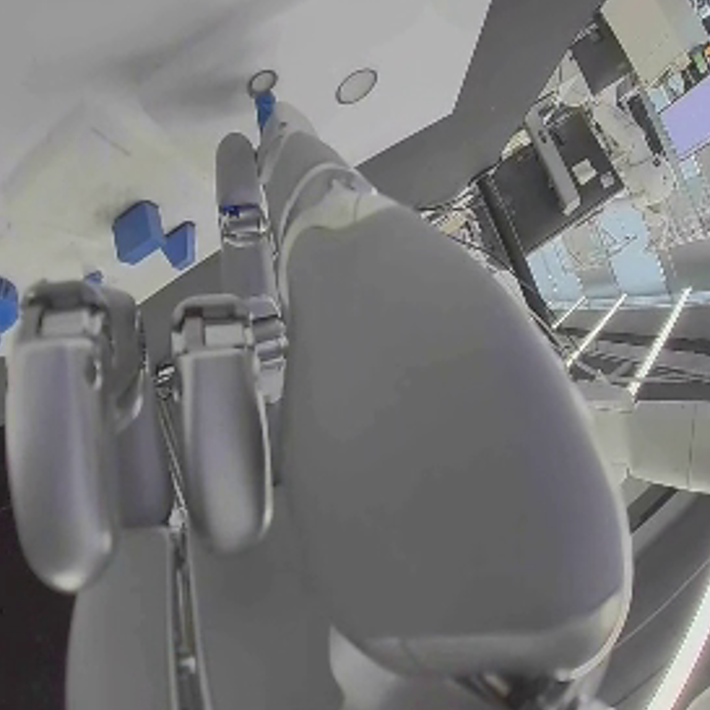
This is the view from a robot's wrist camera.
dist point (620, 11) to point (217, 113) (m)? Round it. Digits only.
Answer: 2.32
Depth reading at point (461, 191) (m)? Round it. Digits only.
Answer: 0.55
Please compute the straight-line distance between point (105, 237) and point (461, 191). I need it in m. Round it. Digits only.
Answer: 0.54
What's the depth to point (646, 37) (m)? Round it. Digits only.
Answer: 1.14
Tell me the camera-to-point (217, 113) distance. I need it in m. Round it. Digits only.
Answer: 0.12
